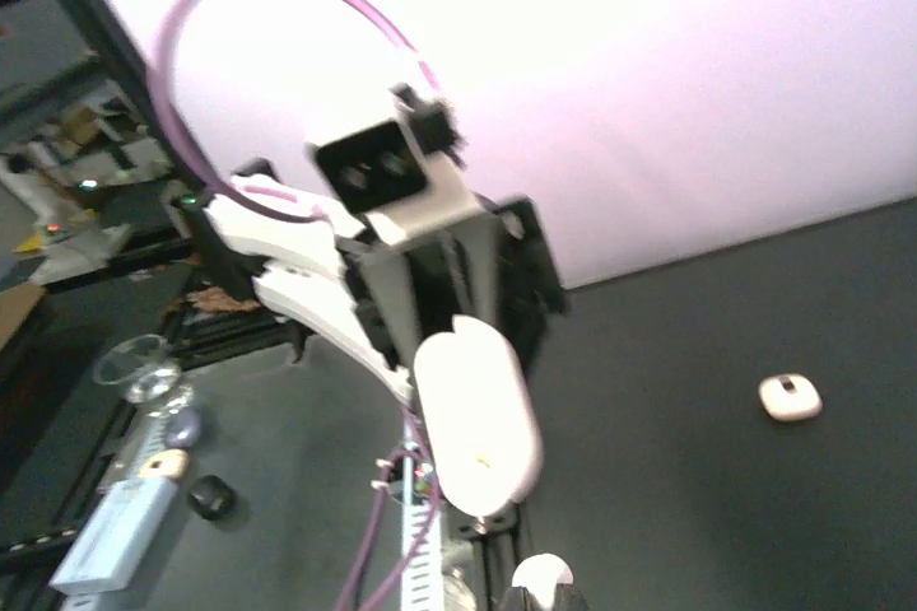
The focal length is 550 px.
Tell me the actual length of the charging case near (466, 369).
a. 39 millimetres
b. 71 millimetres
b

